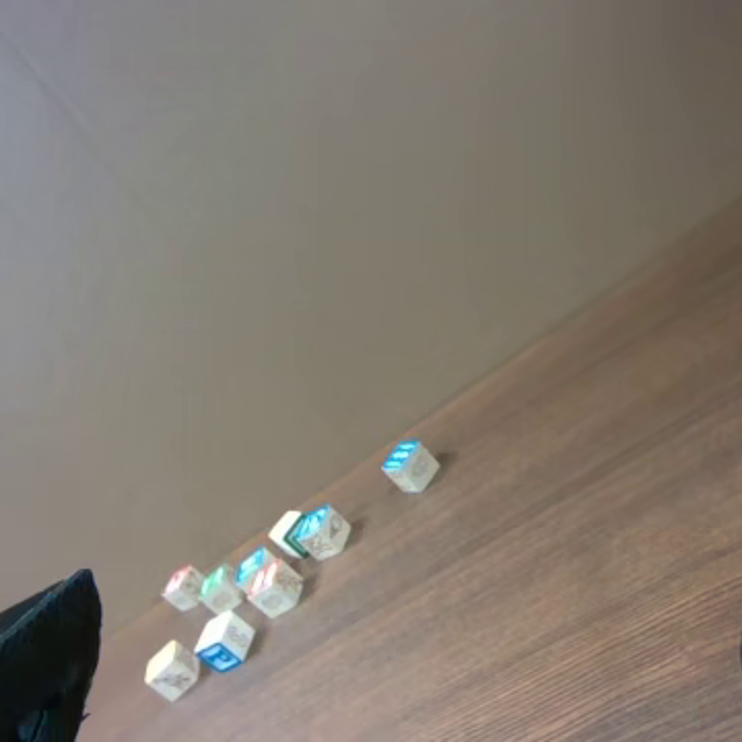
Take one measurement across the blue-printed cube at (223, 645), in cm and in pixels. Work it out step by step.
Real size ≈ 4.4 cm
Endpoints: (212, 668), (238, 616)
Size in the image = √((238 - 212)² + (668 - 616)²) = 58 px
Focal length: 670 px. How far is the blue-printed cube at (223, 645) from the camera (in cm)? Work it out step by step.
Depth = focal length × real size / size in the image = 670 × 4.4 / 58 = 50.8 cm
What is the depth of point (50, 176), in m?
0.566
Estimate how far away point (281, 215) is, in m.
0.583
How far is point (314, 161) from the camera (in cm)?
56.5
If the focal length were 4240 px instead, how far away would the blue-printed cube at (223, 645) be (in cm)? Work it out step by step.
Depth = focal length × real size / size in the image = 4240 × 4.4 / 58 = 321.7 cm
